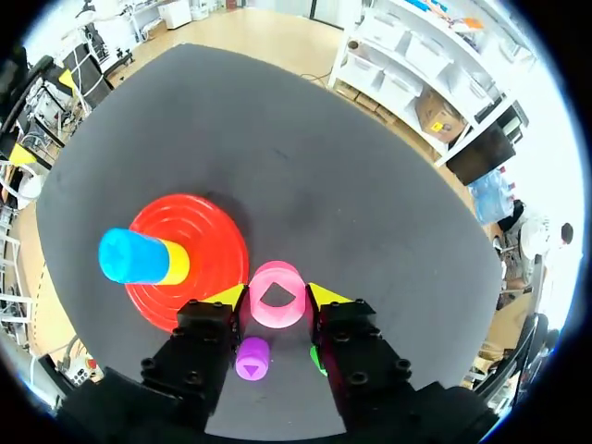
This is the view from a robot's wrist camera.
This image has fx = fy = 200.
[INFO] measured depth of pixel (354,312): 7.5 centimetres
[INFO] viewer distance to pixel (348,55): 99.9 centimetres
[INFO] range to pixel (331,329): 6.8 centimetres
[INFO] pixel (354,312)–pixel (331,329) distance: 1.4 centimetres
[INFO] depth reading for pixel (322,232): 23.8 centimetres
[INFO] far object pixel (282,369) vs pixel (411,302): pixel (411,302)
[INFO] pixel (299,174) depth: 25.6 centimetres
